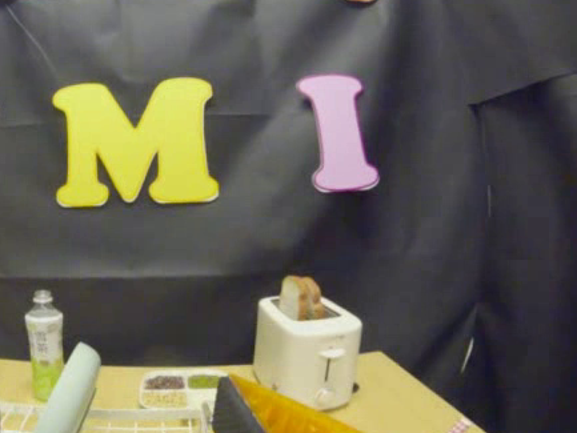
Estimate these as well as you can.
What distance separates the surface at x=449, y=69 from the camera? The camera is 103 cm from the surface at x=449, y=69.
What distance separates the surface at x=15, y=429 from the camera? The camera is 44 cm from the surface at x=15, y=429.
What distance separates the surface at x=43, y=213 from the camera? The camera is 81 cm from the surface at x=43, y=213.
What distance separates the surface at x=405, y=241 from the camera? The camera is 103 cm from the surface at x=405, y=241.
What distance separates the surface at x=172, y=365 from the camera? The camera is 89 cm from the surface at x=172, y=365.
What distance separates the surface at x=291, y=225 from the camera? The camera is 96 cm from the surface at x=291, y=225.
